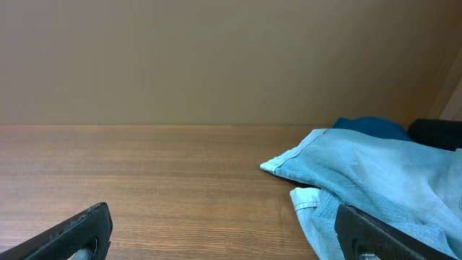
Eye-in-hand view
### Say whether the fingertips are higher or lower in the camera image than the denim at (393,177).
lower

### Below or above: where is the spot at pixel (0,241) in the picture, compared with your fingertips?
below

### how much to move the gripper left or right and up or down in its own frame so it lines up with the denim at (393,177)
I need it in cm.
right: 25.6 cm, down: 14.8 cm

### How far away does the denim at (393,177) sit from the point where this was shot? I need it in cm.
about 36.3 cm

